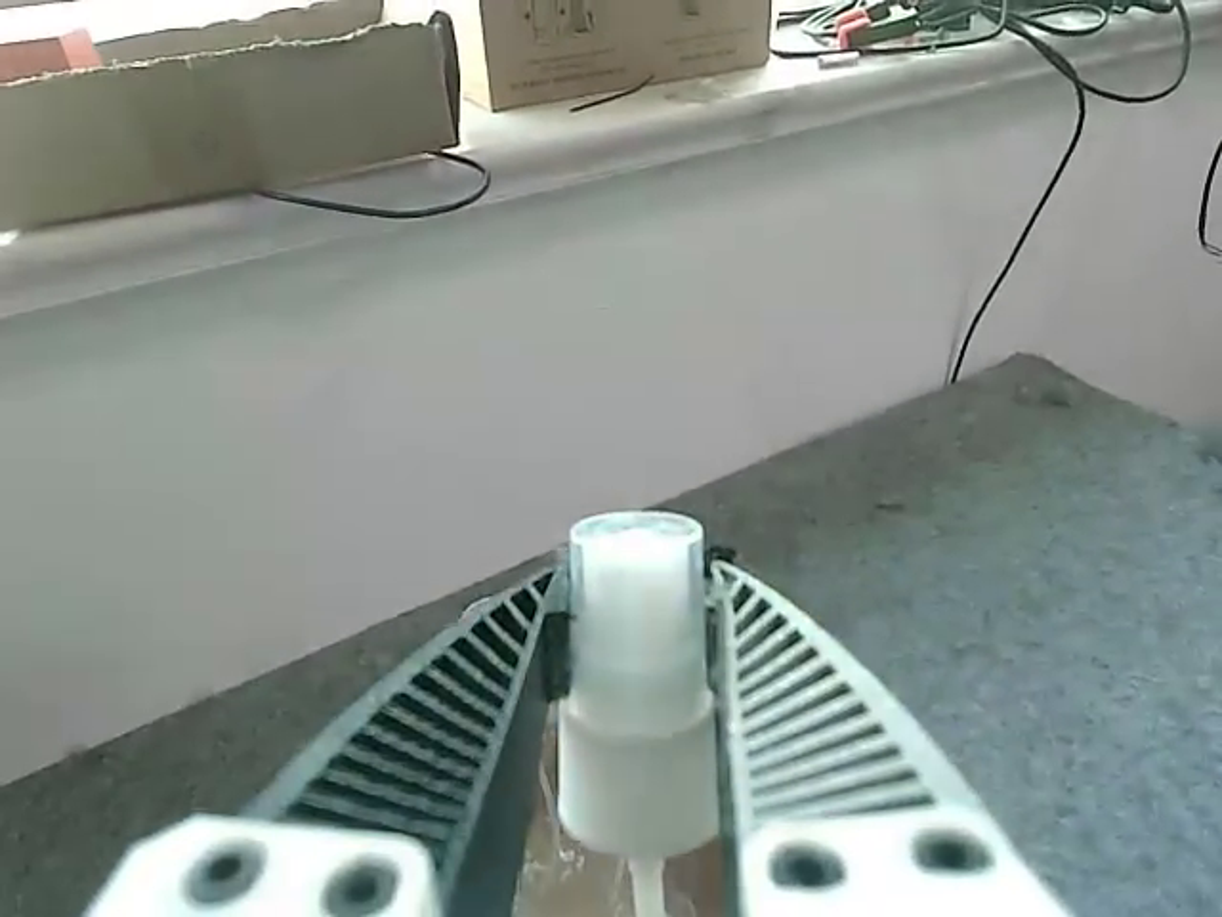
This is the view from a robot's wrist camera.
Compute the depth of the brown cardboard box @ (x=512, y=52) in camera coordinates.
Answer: Roughly 46.3 centimetres.
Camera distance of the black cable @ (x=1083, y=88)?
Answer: Roughly 59.5 centimetres.
